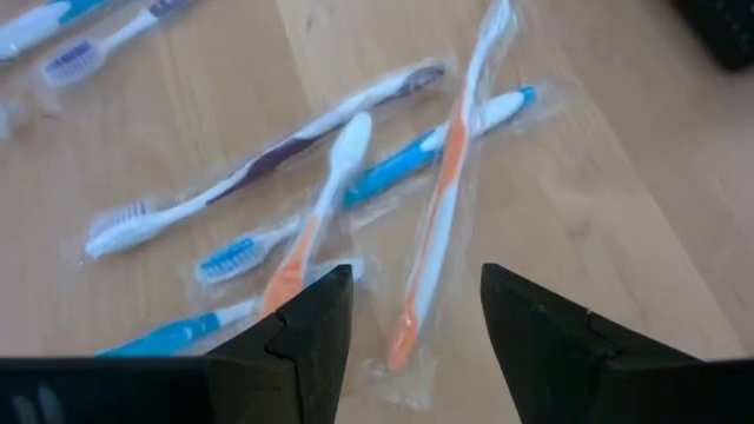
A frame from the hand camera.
Between the pale toothbrush near <134, 223> and the orange-and-white toothbrush near <498, 19>, my fingertips are closest to the pale toothbrush.
